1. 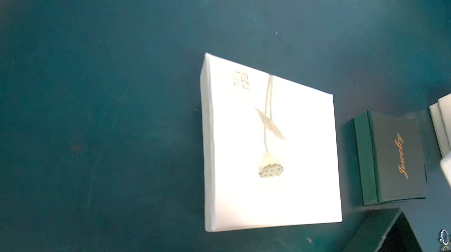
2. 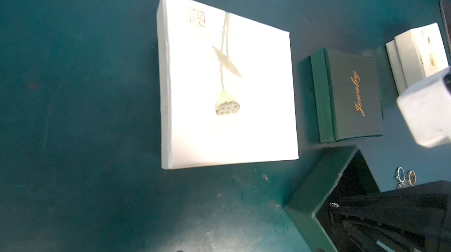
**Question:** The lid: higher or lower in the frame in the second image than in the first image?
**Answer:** higher

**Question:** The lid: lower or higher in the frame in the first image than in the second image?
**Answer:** lower

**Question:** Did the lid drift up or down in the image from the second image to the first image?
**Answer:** down

